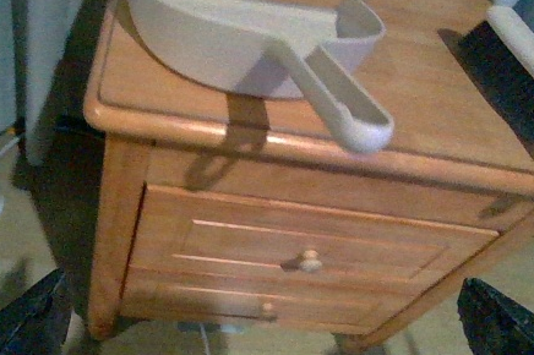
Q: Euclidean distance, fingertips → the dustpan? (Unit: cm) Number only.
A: 27.2
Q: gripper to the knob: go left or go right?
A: right
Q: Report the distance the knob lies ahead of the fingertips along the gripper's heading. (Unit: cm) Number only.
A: 32.1
